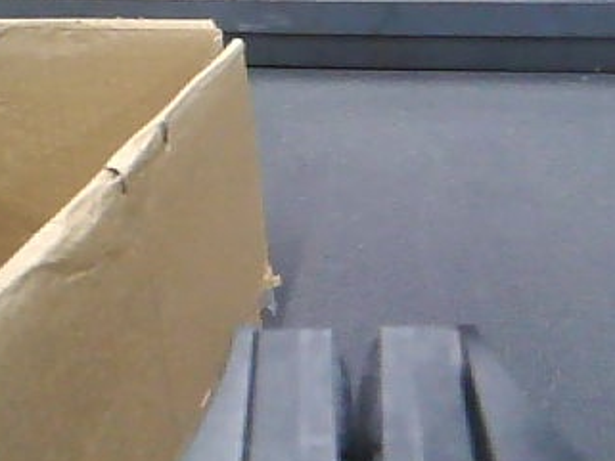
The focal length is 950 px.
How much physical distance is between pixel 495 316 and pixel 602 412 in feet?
0.343

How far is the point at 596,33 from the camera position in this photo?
0.940m

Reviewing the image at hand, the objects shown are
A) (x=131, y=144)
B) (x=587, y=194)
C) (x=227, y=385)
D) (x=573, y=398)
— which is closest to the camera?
(x=227, y=385)

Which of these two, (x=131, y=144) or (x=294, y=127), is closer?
(x=131, y=144)

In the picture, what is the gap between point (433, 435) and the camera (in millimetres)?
91

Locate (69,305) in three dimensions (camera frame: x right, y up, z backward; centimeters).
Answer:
(-7.9, -2.4, -32.6)

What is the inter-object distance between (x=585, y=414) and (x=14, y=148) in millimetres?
363

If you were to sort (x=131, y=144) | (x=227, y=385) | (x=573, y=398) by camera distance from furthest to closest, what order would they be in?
(x=573, y=398), (x=131, y=144), (x=227, y=385)

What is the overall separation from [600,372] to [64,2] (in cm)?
74.6

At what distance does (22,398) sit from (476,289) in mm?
387

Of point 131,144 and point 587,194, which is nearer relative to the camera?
point 131,144

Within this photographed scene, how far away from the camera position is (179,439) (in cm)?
44.4

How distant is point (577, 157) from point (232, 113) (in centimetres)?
39.4

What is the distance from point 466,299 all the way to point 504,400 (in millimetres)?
531

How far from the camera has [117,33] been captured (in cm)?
52.8

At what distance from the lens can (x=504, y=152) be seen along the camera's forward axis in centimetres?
81.2

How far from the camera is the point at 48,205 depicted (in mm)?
596

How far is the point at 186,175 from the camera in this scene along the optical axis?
434 millimetres

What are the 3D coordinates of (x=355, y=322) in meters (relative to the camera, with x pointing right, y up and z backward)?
(0.030, -0.058, -0.607)

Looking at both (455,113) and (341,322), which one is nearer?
(341,322)

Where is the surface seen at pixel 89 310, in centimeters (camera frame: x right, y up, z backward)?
(-7.6, -2.8, -33.9)

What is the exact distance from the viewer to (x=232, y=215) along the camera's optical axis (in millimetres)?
515

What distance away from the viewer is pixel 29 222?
60.5 centimetres
